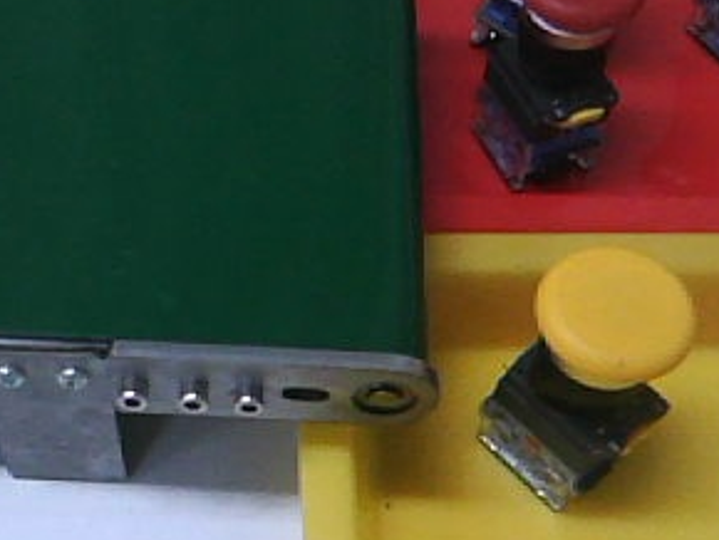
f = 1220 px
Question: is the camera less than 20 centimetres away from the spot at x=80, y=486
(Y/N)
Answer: N

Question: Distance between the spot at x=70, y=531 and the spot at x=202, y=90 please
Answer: Around 128 millimetres.

